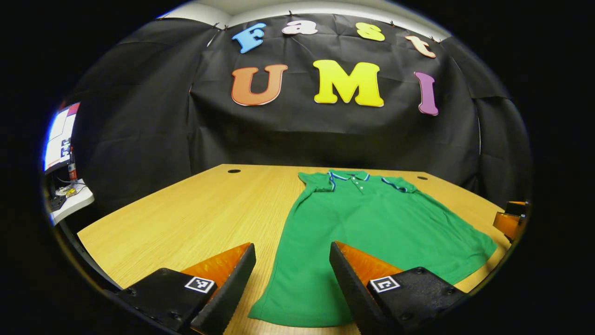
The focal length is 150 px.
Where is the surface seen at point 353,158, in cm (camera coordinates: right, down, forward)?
(26.0, -5.7, 63.5)

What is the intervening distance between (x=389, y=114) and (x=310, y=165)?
47.7cm

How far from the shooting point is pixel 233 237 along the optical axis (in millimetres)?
202

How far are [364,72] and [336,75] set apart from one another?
0.144 meters

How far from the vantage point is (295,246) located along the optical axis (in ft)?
0.630

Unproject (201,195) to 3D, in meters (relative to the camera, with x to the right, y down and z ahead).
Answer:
(-0.253, 0.078, 0.337)

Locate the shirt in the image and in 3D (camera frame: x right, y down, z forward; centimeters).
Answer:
(367, 223), at (13.4, 11.4, 24.0)

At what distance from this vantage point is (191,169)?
0.702m

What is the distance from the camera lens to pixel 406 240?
17.3 centimetres

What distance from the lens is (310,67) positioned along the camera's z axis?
54.8cm

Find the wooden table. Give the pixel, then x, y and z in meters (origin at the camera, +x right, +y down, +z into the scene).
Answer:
(186, 214), at (-0.236, 0.108, 0.243)

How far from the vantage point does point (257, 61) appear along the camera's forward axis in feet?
1.825

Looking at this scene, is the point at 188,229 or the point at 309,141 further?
the point at 309,141

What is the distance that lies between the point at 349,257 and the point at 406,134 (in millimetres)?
746

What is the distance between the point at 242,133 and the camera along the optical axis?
26.11 inches

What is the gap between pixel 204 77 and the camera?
0.554 m

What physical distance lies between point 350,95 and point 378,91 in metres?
0.149

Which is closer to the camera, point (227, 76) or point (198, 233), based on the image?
point (198, 233)
